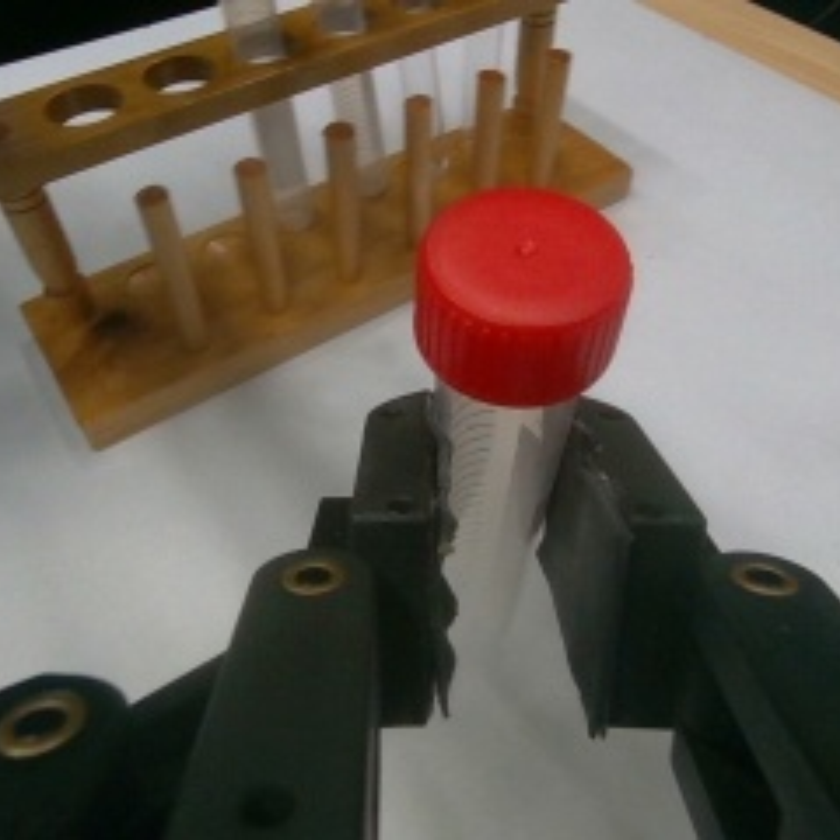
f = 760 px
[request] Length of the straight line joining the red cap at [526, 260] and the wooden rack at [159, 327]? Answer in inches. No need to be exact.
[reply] 9 inches
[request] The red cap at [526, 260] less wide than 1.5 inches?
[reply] yes
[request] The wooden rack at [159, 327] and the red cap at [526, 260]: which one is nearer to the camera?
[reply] the red cap
